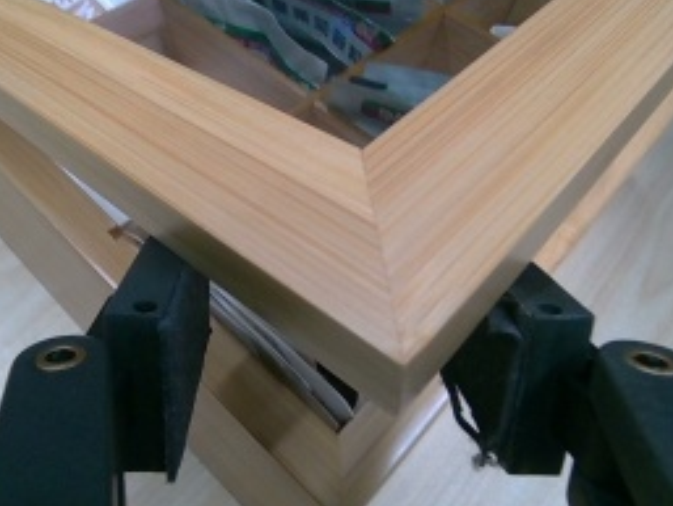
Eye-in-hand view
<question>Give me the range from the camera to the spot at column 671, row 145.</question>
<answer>11.7in</answer>
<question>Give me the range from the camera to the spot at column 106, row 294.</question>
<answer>4.9in</answer>
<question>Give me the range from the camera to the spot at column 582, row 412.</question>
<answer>3.0in</answer>
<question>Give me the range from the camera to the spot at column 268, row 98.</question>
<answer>6.8in</answer>
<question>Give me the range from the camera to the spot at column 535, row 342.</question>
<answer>3.0in</answer>
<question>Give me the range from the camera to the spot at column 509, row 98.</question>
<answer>3.6in</answer>
